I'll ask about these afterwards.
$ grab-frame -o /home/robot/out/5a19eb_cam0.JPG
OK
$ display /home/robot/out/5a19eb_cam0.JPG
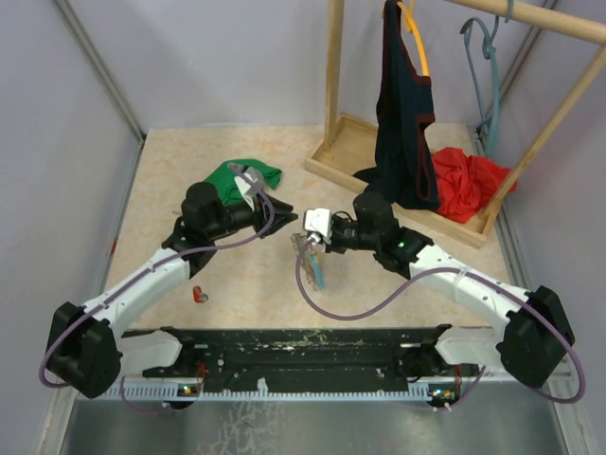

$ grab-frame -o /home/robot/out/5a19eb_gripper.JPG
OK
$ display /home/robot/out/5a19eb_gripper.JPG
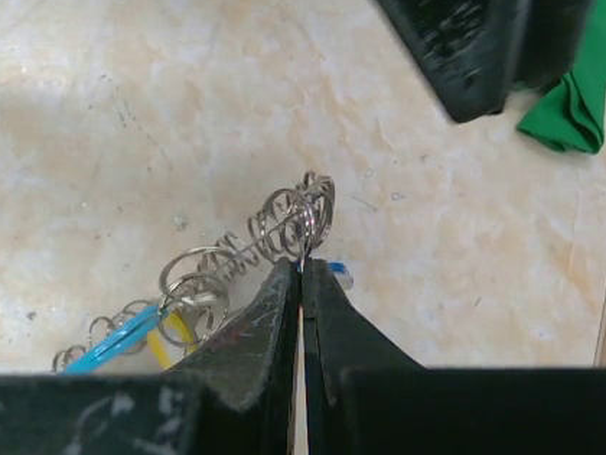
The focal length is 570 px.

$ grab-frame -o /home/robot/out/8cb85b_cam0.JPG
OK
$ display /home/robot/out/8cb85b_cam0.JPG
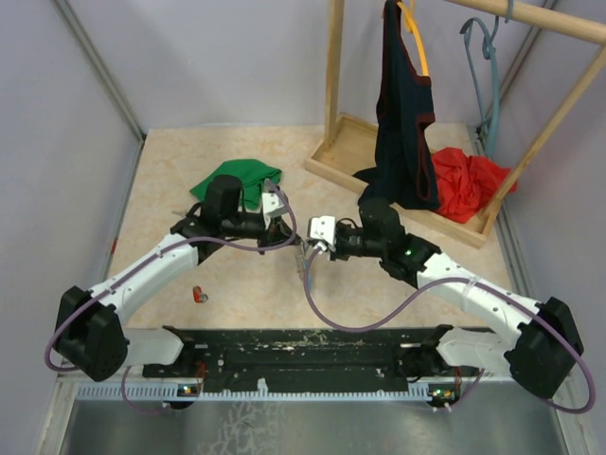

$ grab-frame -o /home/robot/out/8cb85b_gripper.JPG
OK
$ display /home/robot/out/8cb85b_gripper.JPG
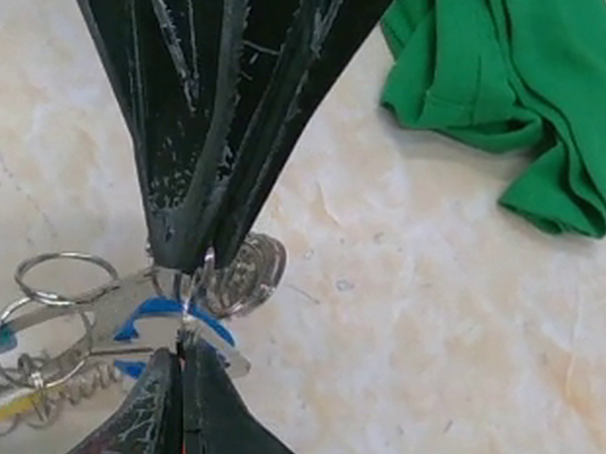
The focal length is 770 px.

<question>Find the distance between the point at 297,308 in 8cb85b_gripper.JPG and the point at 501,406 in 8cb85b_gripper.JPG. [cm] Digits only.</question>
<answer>13.1</answer>
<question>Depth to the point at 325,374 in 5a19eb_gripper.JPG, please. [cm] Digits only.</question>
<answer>7.8</answer>
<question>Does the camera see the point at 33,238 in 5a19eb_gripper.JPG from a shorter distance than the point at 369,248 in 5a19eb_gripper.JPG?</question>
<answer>yes</answer>
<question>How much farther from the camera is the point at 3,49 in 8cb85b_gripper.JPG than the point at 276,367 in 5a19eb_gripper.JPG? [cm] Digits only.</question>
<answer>27.0</answer>
